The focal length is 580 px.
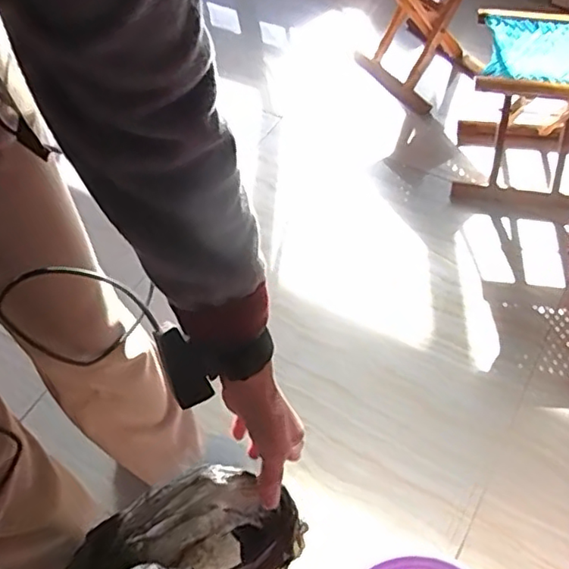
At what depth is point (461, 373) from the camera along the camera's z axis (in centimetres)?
109.4

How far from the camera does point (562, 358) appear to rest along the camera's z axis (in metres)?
1.089

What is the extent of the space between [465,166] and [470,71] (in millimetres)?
370

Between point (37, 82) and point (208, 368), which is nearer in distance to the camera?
point (37, 82)

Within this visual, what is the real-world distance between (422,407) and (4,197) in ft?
2.589

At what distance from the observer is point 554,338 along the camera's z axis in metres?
1.113

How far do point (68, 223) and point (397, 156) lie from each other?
1.054 m

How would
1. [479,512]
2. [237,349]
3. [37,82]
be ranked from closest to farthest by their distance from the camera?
[37,82]
[237,349]
[479,512]

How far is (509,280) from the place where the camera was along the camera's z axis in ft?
3.924

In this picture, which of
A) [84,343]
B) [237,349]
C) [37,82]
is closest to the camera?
[37,82]

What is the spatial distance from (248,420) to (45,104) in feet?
1.000

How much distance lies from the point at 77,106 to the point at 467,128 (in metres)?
1.223

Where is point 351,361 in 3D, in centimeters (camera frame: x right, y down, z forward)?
(13.7, 15.3, 116.2)

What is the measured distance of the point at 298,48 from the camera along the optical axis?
5.758 feet

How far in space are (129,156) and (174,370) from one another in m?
0.210

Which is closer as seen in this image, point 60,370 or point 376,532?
point 60,370

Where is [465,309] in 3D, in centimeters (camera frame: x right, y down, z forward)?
(37.7, 5.1, 117.7)

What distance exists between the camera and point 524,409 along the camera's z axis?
1.053 metres

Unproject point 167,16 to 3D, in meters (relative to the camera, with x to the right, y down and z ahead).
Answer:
(-0.057, -0.132, 0.289)

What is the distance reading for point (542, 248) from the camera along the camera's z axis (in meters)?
1.651

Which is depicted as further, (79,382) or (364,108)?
(364,108)

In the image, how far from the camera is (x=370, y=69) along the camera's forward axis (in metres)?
1.617

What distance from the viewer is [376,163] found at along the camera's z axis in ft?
4.926
